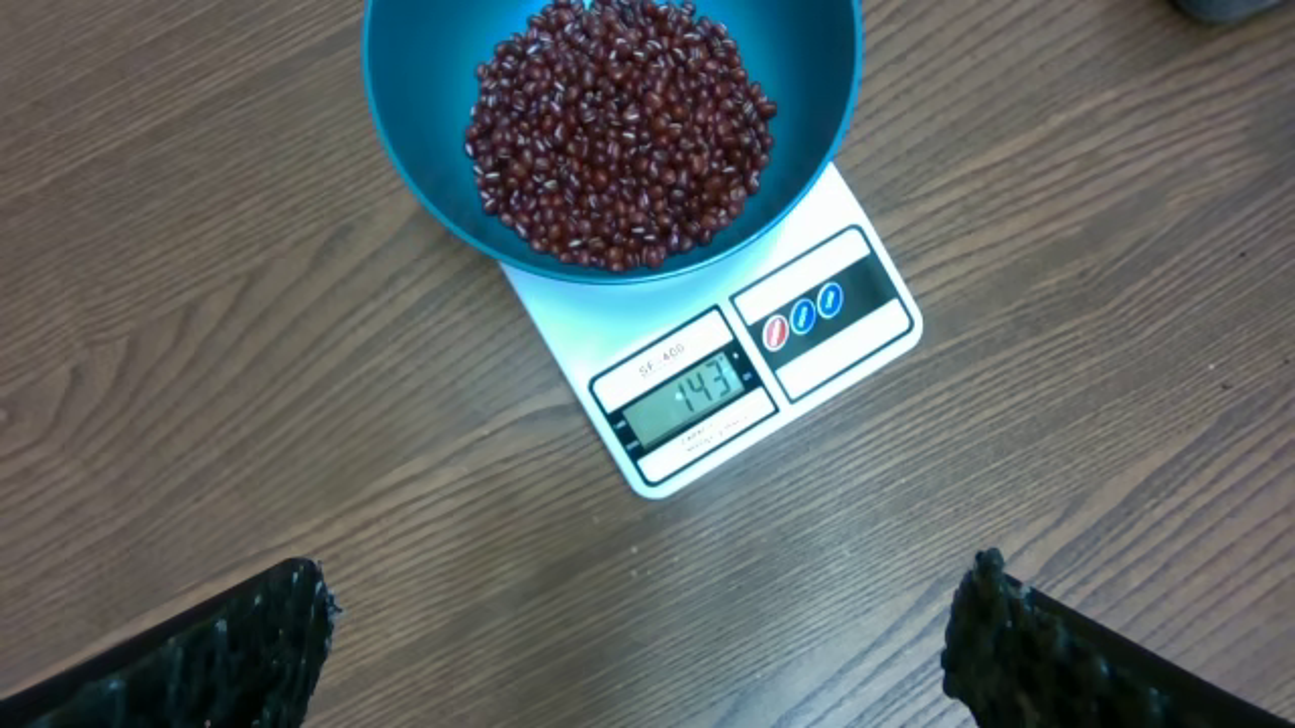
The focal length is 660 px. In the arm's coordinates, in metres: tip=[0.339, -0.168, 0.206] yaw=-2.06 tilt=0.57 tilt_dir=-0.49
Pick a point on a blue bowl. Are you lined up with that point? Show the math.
Blue bowl: pixel (429, 39)
Spot straight below the gripper: (648, 494)
Offset right in the image ≈ -0.084 m
Offset up in the image ≈ 0.173 m
Image right, in the arm's axes = (cos(yaw), sin(yaw)) = (cos(-2.06), sin(-2.06)) = (-0.470, -0.883)
Image up, in the arm's axes = (-sin(yaw), cos(yaw)) = (0.883, -0.470)
Move = offset right × image right + offset up × image up = -0.084 × (-0.470, -0.883) + 0.173 × (0.883, -0.470) = (0.192, -0.007) m
Goal = tip + move = (0.339, -0.168) + (0.192, -0.007) = (0.531, -0.175) m
Length of the move = √(0.192² + (-0.007)²) = 0.192 m
Lined up (within 0.02 m)? 0.192 ≥ 0.02, so no
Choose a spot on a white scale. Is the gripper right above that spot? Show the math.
White scale: pixel (709, 352)
Spot straight below the gripper: (648, 494)
Offset right in the image ≈ 0.027 m
Offset up in the image ≈ 0.063 m
Image right, in the arm's axes = (cos(yaw), sin(yaw)) = (cos(-2.06), sin(-2.06)) = (-0.470, -0.883)
Image up, in the arm's axes = (-sin(yaw), cos(yaw)) = (0.883, -0.470)
Move = offset right × image right + offset up × image up = 0.027 × (-0.470, -0.883) + 0.063 × (0.883, -0.470) = (0.043, -0.053) m
Goal = tip + move = (0.339, -0.168) + (0.043, -0.053) = (0.382, -0.221) m
Length of the move = √(0.043² + (-0.053)²) = 0.068 m
Lined up (within 0.02 m)? 0.068 ≥ 0.02, so no
